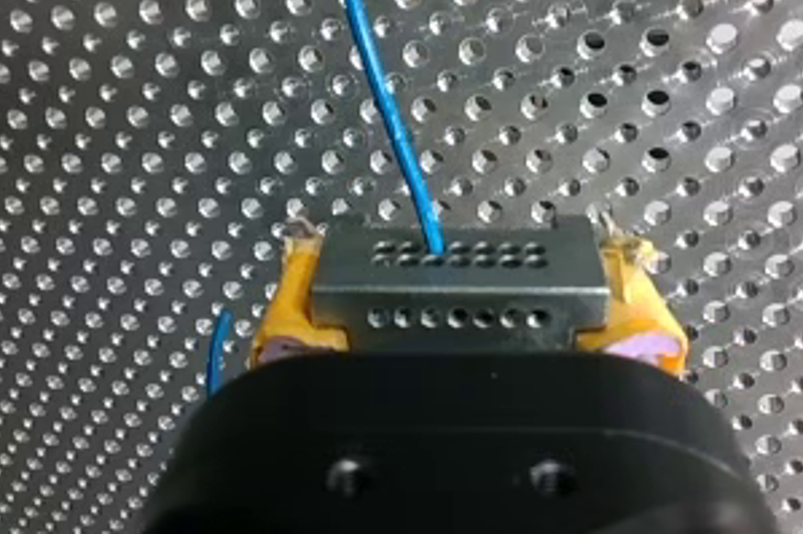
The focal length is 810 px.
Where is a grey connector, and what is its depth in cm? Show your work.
Position in the image: (455, 269)
Edge pixels: (309, 298), (604, 280)
Size in the image = sqrt((604 - 309)**2 + (298 - 280)**2) = 296 px
True size ~ 4.3 cm
Distance from the camera = focal length * true size / size in the image = 810 * 4.3 / 296 = 11.8 cm
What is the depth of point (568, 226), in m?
0.129
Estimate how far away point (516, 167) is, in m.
0.284
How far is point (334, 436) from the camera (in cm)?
7.9
